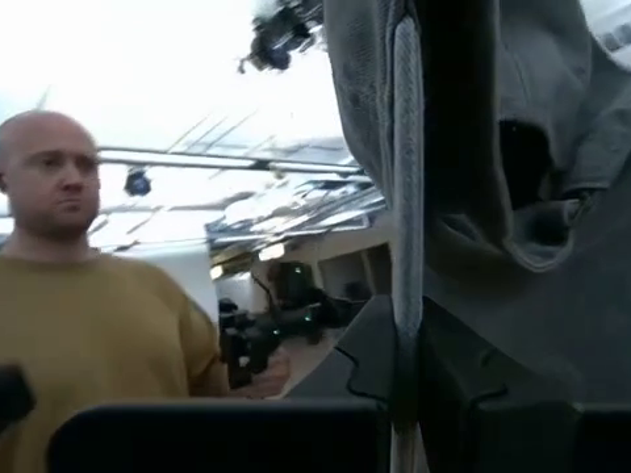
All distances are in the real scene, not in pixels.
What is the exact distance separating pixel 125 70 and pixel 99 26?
1.153 ft

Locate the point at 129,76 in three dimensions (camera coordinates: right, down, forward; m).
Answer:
(-1.267, -1.096, 3.035)

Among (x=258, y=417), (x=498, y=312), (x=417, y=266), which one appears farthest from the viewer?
(x=498, y=312)

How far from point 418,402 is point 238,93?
3530 mm

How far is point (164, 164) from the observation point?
12.327ft

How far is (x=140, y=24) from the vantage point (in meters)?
2.687

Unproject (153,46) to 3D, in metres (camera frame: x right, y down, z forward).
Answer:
(-1.043, -1.230, 2.850)

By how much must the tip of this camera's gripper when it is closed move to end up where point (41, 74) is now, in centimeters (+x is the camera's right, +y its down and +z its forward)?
(-176.3, -105.7, 276.6)

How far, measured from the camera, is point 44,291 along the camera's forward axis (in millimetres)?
661

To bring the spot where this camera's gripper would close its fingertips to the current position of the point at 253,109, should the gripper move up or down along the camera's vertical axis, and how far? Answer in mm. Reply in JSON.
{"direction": "up", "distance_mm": 1068}

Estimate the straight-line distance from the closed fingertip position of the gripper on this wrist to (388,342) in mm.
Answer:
33

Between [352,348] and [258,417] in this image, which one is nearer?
[258,417]

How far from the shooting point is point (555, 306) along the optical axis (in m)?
0.154

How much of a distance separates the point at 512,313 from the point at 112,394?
61.1 cm

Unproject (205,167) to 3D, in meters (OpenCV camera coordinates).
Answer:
(-0.963, -0.612, 3.882)

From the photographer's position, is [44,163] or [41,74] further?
[41,74]

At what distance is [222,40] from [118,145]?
4.480 ft

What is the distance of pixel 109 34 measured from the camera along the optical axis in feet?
8.909

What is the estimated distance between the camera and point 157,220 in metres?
4.338

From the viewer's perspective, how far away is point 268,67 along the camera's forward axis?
3172mm

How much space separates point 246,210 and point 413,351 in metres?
4.467

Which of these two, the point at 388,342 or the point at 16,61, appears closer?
the point at 388,342

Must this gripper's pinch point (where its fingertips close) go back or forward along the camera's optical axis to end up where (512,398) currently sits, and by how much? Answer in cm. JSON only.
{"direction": "back", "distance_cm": 5.3}

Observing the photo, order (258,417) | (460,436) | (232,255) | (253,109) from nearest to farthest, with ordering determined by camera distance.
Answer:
1. (258,417)
2. (460,436)
3. (253,109)
4. (232,255)

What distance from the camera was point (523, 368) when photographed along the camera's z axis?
6.3 cm

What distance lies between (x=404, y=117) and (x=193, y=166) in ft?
12.974

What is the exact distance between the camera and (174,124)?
3.547 metres
